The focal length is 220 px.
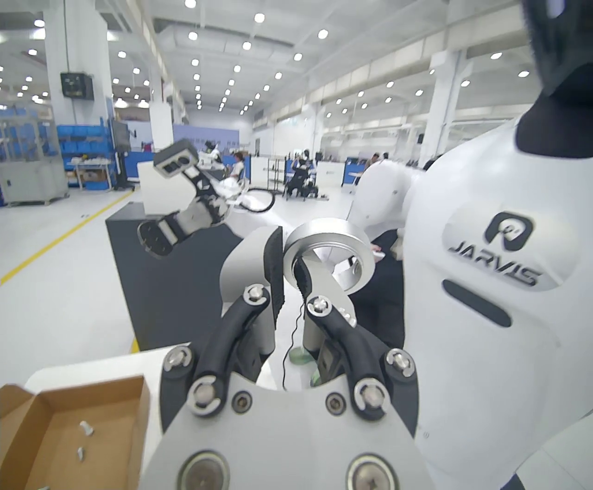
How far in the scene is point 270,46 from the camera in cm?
558.0

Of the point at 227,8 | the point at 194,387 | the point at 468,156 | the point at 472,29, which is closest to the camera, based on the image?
the point at 194,387

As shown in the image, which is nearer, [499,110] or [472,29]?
[472,29]

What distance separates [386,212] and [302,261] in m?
0.334

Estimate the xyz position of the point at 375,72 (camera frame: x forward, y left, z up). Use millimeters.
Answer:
(5819, -2374, 4825)

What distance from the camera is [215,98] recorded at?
20.957ft

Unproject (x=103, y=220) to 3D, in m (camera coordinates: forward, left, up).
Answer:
(3.579, 3.122, 0.477)

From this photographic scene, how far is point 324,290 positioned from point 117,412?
620 mm

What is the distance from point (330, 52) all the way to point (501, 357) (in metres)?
7.670

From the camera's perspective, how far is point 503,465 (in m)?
0.223

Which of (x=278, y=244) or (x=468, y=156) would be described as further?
(x=468, y=156)

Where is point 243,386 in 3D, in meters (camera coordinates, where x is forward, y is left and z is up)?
(0.064, 0.013, -0.040)

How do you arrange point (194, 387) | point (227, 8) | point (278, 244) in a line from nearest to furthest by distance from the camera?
point (194, 387) < point (278, 244) < point (227, 8)

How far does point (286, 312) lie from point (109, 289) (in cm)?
165.0

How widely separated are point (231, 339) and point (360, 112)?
26.601 ft

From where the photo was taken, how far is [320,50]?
560.9 cm

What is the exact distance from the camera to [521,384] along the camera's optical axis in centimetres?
18.3

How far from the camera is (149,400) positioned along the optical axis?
480 mm

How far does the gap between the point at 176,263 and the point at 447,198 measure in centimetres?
118.1

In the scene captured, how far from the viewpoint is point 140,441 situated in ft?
1.273

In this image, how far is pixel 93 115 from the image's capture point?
14.304 ft

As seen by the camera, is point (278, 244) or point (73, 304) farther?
point (73, 304)

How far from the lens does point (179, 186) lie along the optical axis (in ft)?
3.469
